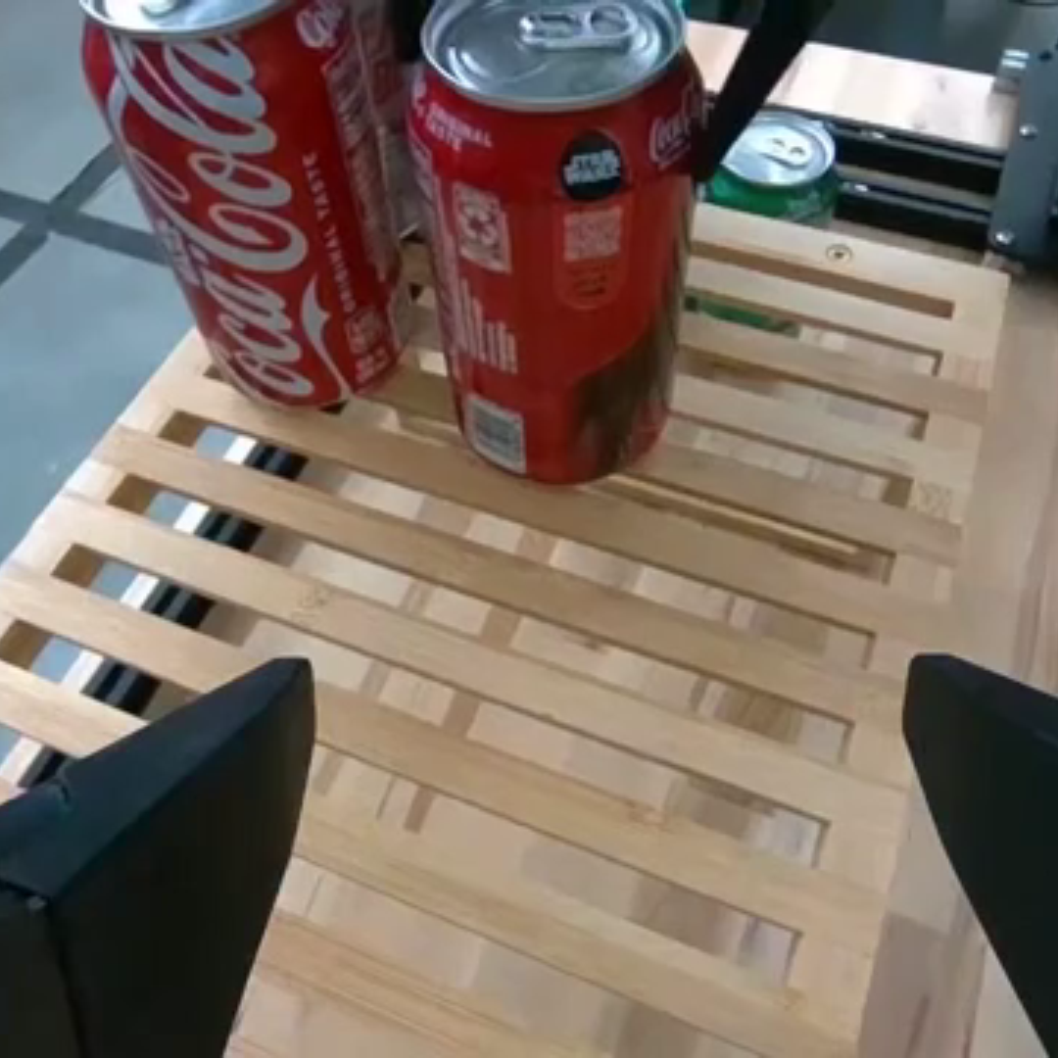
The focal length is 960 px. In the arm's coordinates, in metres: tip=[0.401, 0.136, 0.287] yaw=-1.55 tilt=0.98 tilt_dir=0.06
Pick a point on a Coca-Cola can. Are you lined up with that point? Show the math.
Coca-Cola can: pixel (248, 192)
Going straight down, the gripper lands at: (612, 958)
Gap right in the picture ≈ -0.085 m
Gap up in the picture ≈ 0.161 m
Picture right, in the arm's axes = (cos(yaw), sin(yaw)) = (cos(-1.55), sin(-1.55)) = (0.021, -1.000)
Picture up, in the arm's axes = (-sin(yaw), cos(yaw)) = (1.000, 0.021)
Move = gap right · picture right + gap up · picture up = -0.085 · (0.021, -1.000) + 0.161 · (1.000, 0.021) = (0.159, 0.088) m
Goal = tip + move = (0.401, 0.136) + (0.159, 0.088) = (0.560, 0.224) m
Length of the move = √(0.159² + 0.088²) = 0.182 m
Lined up (within 0.02 m)? 0.182 ≥ 0.02, so no
